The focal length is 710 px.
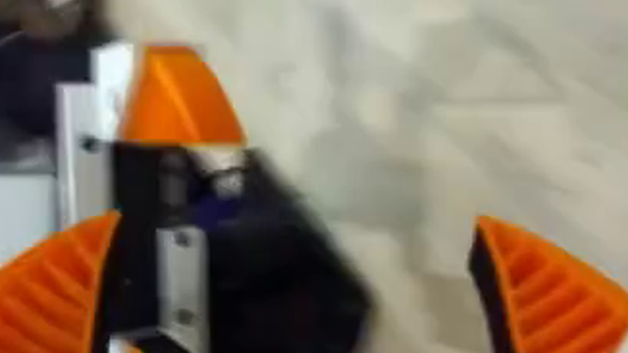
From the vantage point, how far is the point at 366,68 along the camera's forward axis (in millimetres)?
445

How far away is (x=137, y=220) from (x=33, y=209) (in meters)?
0.052

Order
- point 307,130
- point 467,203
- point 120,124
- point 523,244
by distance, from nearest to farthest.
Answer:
point 523,244 → point 120,124 → point 467,203 → point 307,130

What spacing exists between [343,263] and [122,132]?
0.229 meters

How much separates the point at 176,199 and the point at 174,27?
0.404m

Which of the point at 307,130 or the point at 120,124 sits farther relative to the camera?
the point at 307,130

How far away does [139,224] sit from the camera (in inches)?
13.22

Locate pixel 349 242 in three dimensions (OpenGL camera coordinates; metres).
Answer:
(0.024, -0.046, -0.489)

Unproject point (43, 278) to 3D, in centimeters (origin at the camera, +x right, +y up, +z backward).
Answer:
(-5.6, -2.1, -14.3)

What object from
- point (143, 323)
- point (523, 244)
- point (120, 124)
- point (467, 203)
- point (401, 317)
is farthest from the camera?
point (401, 317)

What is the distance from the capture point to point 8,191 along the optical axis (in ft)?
1.111

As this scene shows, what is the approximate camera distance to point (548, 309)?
0.441 ft

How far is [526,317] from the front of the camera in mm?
133

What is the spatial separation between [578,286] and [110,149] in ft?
0.783

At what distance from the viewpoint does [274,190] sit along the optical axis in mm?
548

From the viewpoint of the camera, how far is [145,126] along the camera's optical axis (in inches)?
11.18

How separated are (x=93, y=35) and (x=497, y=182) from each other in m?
0.763

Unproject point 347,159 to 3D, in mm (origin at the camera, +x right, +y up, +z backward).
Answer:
(22, 11, -475)

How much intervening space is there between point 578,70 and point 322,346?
0.295 metres

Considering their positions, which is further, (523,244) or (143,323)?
(143,323)

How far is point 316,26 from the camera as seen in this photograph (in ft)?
1.597

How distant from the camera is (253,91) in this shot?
1.920 feet

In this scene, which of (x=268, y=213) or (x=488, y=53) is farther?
(x=268, y=213)
